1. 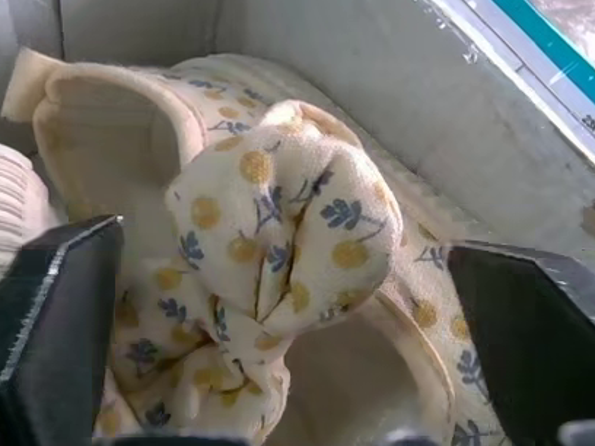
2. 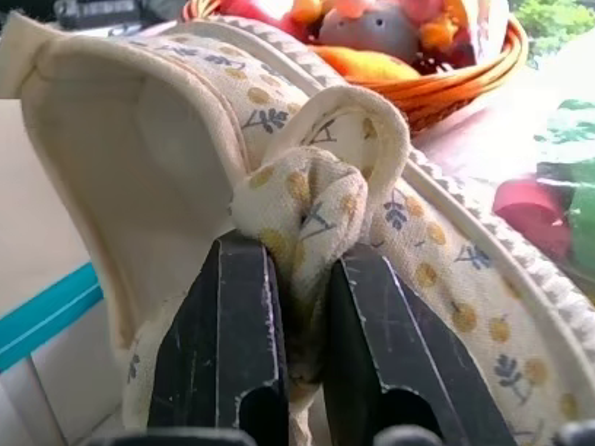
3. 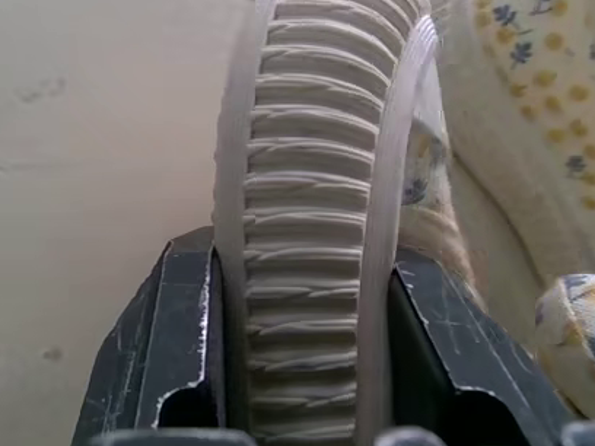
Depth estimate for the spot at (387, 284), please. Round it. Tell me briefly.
Looks like 8 centimetres.
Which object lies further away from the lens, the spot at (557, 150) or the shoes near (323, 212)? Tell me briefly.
The spot at (557, 150) is further.
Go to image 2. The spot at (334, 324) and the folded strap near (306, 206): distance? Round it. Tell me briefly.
It's about 2 centimetres.
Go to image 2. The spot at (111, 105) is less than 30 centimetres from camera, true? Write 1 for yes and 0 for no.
1
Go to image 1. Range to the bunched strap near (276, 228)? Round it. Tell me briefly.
Maybe 10 centimetres.
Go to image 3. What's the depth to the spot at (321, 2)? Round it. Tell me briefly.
Looks like 8 centimetres.
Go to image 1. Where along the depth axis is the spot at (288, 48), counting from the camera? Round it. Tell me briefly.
About 17 centimetres from the camera.
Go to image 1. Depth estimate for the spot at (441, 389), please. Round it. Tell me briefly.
12 centimetres, roughly.
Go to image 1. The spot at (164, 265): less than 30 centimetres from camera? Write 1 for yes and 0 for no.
1
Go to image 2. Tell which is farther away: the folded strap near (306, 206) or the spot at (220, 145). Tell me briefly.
The spot at (220, 145) is further away.
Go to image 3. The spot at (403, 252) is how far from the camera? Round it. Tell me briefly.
Estimated at 8 centimetres.
